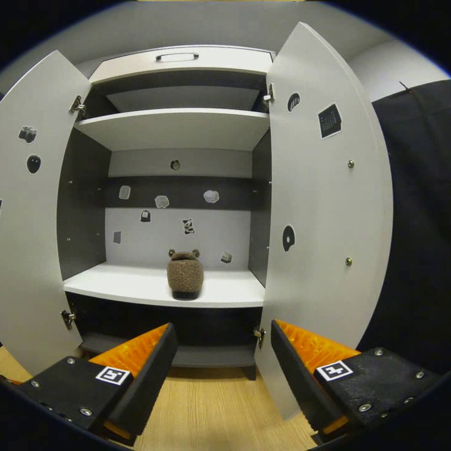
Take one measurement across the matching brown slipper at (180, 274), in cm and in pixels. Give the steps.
Actual size ≈ 7.7 cm
Edges: (166, 275), (203, 274)
Size in pixels = √((203 − 166)² + (275 − 274)²) = 37 px
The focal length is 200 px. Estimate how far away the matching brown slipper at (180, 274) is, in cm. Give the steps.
Distance from the camera = focal length × actual size / size in pixels = 200 × 7.7 / 37 = 41.6 cm
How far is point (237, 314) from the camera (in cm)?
65.4
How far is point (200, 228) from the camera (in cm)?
67.2
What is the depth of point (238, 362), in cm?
39.4
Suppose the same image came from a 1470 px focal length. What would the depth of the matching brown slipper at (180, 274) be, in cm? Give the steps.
Distance from the camera = focal length × actual size / size in pixels = 1470 × 7.7 / 37 = 305.9 cm
